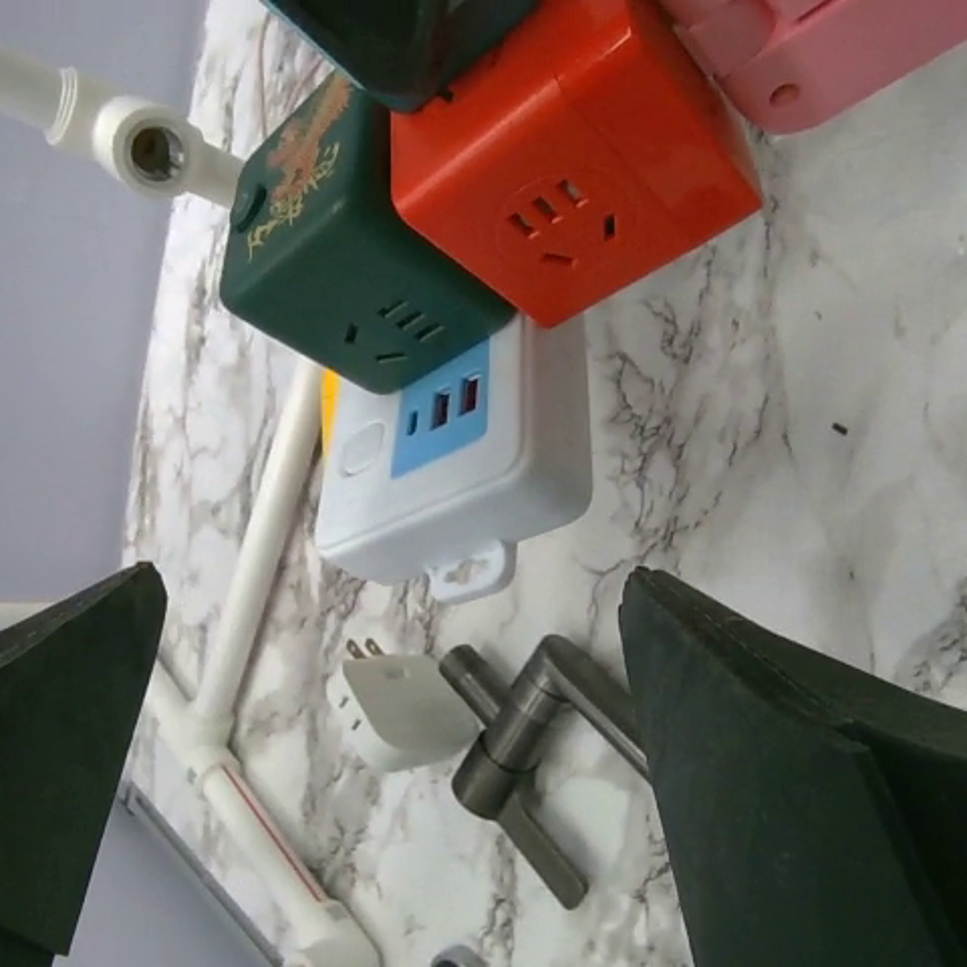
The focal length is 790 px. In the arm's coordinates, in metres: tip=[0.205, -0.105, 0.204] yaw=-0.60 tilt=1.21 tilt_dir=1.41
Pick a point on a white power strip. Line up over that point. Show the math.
White power strip: pixel (448, 522)
Spot straight below the gripper: (818, 593)
Error right in the picture ~ -0.028 m
Error up in the picture ~ 0.018 m
Picture right, in the arm's axes = (cos(yaw), sin(yaw)) = (cos(-0.60), sin(-0.60)) = (0.825, -0.565)
Picture up, in the arm's axes = (-sin(yaw), cos(yaw)) = (0.565, 0.825)
Move = error right * picture right + error up * picture up = -0.028 * (0.825, -0.565) + 0.018 * (0.565, 0.825) = (-0.013, 0.031) m
Goal = tip + move = (0.205, -0.105) + (-0.013, 0.031) = (0.192, -0.074) m
Length of the move = sqrt((-0.013)**2 + 0.031**2) = 0.034 m
Lined up already (within 0.02 m)? 0.034 >= 0.02, so no
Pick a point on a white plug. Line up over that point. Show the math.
White plug: pixel (403, 716)
Spot straight below the gripper: (818, 593)
Error right in the picture ~ -0.171 m
Error up in the picture ~ -0.054 m
Picture right, in the arm's axes = (cos(yaw), sin(yaw)) = (cos(-0.60), sin(-0.60)) = (0.825, -0.565)
Picture up, in the arm's axes = (-sin(yaw), cos(yaw)) = (0.565, 0.825)
Move = error right * picture right + error up * picture up = -0.171 * (0.825, -0.565) + (-0.054) * (0.565, 0.825) = (-0.172, 0.052) m
Goal = tip + move = (0.205, -0.105) + (-0.172, 0.052) = (0.033, -0.053) m
Length of the move = sqrt((-0.172)**2 + 0.052**2) = 0.180 m
Lined up already (within 0.02 m)? 0.180 >= 0.02, so no
